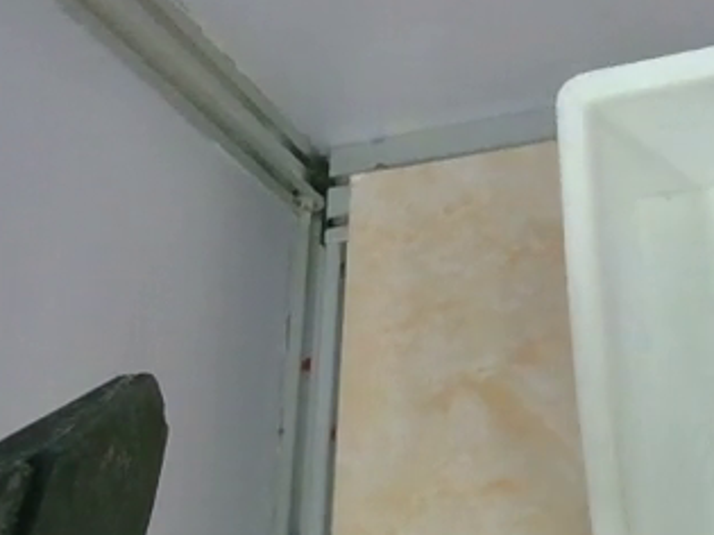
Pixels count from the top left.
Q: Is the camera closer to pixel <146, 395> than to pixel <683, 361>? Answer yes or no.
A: yes
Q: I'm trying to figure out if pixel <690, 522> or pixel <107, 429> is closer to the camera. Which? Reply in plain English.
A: Comparing how far pixel <690, 522> and pixel <107, 429> are from the camera, the nearer is pixel <107, 429>.
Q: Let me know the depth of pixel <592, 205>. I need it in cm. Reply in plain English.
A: Pixel <592, 205> sits 25.7 centimeters from the camera.
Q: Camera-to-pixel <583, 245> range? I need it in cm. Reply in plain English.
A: Seen from the camera, pixel <583, 245> lies at a depth of 25.5 centimeters.
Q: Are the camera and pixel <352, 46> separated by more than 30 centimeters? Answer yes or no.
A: yes
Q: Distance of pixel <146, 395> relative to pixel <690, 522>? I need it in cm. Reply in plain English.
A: Between pixel <690, 522> and pixel <146, 395>, the distance is 17.3 centimeters.
